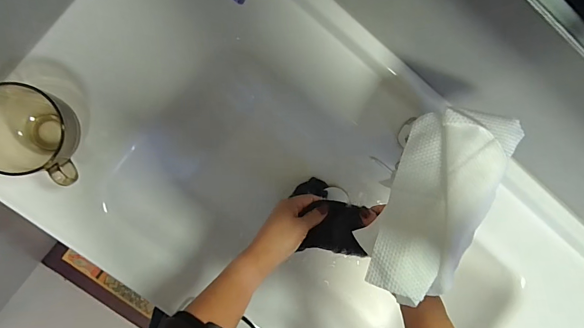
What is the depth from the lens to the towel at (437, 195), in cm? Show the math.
Edge pixels: (494, 116), (397, 302)
Actual size across the line of sight ≈ 21.7 cm
Size in the image = √((494 - 397)² + (302 - 116)²) = 210 px
Focal length ≈ 350 px
Depth = focal length · actual size / size in the image = 350 · 21.7 / 210 = 36.2 cm
